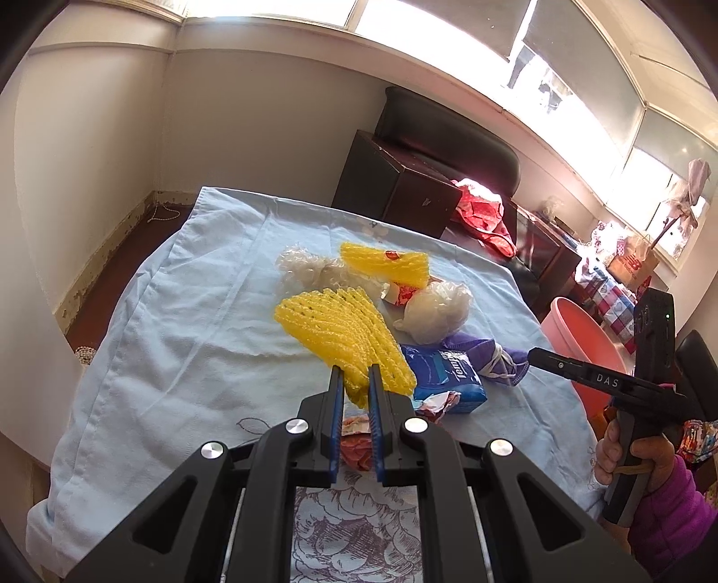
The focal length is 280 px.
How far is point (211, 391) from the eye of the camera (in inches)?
6.19

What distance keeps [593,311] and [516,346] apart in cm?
212.6

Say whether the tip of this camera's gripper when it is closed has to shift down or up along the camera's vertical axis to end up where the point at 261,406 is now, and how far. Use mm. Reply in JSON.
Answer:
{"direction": "down", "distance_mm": 32}

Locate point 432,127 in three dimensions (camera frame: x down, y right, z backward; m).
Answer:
(-0.767, 0.329, -0.983)

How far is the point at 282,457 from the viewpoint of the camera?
0.061 metres

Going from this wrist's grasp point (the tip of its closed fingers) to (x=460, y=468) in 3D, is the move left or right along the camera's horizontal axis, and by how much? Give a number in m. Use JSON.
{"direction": "right", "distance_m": 0.025}

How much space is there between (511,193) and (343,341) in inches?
58.25

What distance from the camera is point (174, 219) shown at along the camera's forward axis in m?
1.072

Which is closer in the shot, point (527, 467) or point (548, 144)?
point (527, 467)

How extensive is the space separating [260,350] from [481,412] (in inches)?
7.75

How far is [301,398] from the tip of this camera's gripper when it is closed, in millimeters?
69

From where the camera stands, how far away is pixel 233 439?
0.140 meters

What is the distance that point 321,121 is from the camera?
1.037 meters

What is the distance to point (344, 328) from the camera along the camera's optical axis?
13.5 cm

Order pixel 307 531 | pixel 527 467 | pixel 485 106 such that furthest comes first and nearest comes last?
pixel 485 106 > pixel 307 531 > pixel 527 467

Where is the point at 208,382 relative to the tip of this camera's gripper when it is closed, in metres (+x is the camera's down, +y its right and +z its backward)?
(0.017, -0.099, -0.030)

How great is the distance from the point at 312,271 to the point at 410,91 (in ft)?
3.937

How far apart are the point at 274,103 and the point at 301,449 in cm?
129.8

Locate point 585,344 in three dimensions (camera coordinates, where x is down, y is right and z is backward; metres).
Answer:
(0.082, 0.476, -0.425)

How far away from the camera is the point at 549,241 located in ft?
2.907

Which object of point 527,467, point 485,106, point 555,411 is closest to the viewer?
point 527,467

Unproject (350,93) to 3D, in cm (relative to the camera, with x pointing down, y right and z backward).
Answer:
(-92.9, -2.6, -95.6)

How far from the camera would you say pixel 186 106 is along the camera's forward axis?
0.814 meters

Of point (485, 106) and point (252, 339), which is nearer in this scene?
point (252, 339)

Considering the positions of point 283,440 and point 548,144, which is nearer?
point 283,440

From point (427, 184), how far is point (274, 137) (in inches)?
32.65

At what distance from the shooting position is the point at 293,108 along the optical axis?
3.168 feet
